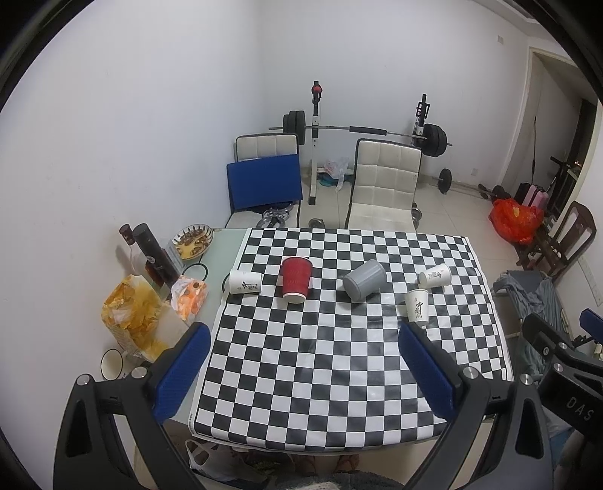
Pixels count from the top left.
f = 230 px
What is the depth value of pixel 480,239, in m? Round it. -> About 1.81 metres.
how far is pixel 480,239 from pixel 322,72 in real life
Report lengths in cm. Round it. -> Approximately 221 centimetres.
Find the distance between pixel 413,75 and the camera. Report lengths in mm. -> It's 1529 millimetres away.
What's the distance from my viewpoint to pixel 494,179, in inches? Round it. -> Approximately 87 inches.
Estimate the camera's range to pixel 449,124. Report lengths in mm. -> It's 1854 millimetres away.
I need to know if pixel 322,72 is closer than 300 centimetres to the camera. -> yes
